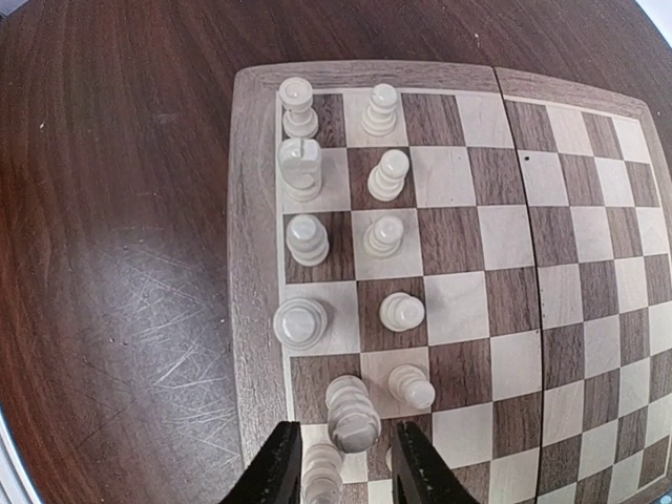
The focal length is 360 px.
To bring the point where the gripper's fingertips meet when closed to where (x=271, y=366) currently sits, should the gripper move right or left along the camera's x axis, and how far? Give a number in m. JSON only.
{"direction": "left", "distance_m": 0.031}

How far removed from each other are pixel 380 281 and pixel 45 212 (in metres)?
0.210

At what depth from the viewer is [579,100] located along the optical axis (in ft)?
0.576

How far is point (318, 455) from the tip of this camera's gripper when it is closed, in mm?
52

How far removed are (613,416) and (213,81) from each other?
1.008 ft

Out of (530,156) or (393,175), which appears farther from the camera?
(530,156)

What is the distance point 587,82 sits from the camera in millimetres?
210

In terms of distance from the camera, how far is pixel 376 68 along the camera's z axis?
169mm

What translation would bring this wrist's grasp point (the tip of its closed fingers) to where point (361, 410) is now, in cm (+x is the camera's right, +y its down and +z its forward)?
(0.4, -0.7, 0.6)

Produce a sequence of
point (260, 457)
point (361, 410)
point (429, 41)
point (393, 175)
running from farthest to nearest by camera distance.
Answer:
1. point (429, 41)
2. point (393, 175)
3. point (361, 410)
4. point (260, 457)

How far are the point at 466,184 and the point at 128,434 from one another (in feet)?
0.728

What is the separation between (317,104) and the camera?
164 millimetres

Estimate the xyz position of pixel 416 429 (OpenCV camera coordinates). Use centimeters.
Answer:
(1.9, 4.7, 8.3)

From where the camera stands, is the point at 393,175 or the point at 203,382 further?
the point at 203,382

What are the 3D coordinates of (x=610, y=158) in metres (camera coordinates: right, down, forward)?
(0.165, -0.056, 0.171)

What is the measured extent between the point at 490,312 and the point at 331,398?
80mm

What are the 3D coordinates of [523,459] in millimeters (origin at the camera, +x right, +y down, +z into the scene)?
(90, 104, 139)

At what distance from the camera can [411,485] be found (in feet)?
0.230

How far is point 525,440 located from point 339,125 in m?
0.179

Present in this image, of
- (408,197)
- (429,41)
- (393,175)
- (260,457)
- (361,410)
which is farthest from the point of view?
(429,41)

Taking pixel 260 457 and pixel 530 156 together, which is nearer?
pixel 260 457

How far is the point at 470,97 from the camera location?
16.9cm

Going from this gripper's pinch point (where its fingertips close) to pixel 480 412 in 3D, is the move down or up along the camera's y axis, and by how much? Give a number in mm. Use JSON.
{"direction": "down", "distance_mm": 20}

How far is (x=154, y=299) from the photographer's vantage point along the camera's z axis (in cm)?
16.9

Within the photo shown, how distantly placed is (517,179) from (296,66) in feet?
0.416

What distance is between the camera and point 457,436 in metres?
0.141

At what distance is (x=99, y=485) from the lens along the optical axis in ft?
0.481
